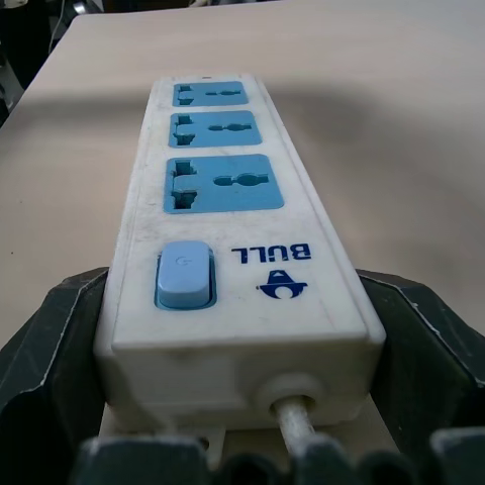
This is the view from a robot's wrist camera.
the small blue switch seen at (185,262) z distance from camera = 8.0 centimeters
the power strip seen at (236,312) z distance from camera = 7.4 centimeters
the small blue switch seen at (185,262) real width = 1.0 centimeters
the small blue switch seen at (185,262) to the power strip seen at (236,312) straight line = 1.5 centimeters
